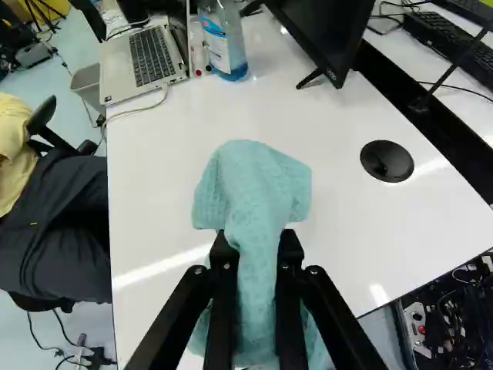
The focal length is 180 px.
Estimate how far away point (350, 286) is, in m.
0.252
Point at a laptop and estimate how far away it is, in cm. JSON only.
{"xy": [146, 58], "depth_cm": 50.5}
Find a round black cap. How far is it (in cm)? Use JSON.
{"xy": [387, 161], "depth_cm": 32.6}
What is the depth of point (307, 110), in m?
0.393
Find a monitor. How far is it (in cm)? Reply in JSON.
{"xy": [323, 31], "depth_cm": 34.0}
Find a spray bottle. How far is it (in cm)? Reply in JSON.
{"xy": [223, 43], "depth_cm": 37.6}
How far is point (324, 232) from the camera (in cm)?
28.5
